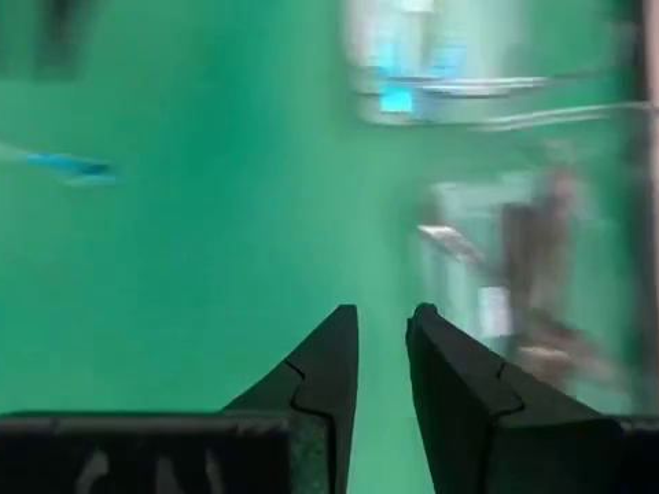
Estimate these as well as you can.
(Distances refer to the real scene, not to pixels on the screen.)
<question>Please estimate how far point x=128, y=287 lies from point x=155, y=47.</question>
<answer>19.8 cm</answer>
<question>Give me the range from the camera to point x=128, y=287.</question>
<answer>35.6 cm</answer>
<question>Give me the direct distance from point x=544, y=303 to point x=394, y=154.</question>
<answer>17.1 cm</answer>
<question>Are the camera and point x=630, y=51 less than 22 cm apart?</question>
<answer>No</answer>
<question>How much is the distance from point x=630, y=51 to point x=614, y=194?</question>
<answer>12.4 cm</answer>
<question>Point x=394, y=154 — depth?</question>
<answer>36.7 cm</answer>
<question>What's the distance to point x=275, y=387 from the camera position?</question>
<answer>6.6 cm</answer>
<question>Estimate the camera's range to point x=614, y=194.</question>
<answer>36.5 cm</answer>
